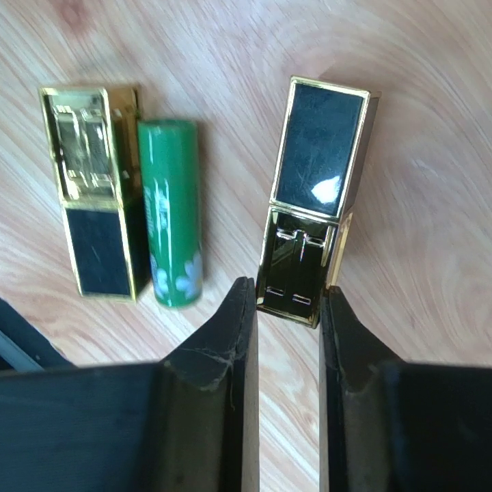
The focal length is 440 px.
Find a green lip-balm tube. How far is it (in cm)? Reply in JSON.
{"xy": [168, 135], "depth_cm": 13.9}
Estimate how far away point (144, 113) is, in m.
0.154
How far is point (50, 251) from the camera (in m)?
0.182
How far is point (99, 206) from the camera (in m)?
0.147
